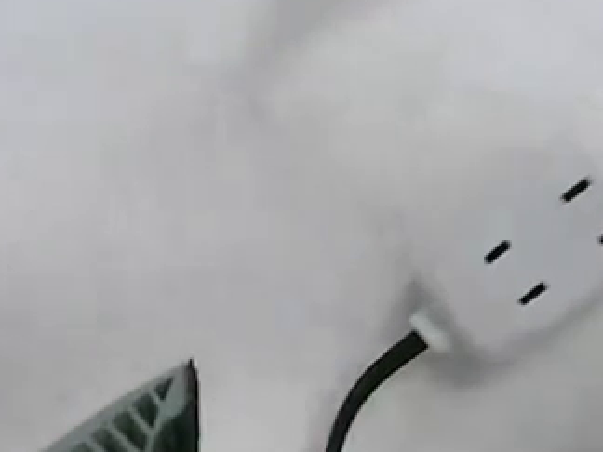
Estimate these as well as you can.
Depth reading at pixel (x=382, y=426)?
Options: 212 millimeters | 349 millimeters
=> 212 millimeters
Distance from pixel (x=488, y=114) to pixel (x=170, y=359)?
Options: 372 millimeters | 101 millimeters | 156 millimeters | 241 millimeters
=> 101 millimeters
What's the depth of pixel (x=123, y=294) in this frame?
Options: 216 millimeters | 101 millimeters
=> 216 millimeters
distance from pixel (x=250, y=367) to pixel (x=123, y=294)?
Options: 82 millimeters | 38 millimeters | 382 millimeters | 177 millimeters
=> 38 millimeters
From this vantage point, how far off is pixel (x=88, y=69)?
Options: 425 millimeters | 216 millimeters | 56 millimeters | 110 millimeters
=> 216 millimeters
Would pixel (x=170, y=359) be more than 280 millimeters from the camera in this shot?
Options: Yes | No
=> No
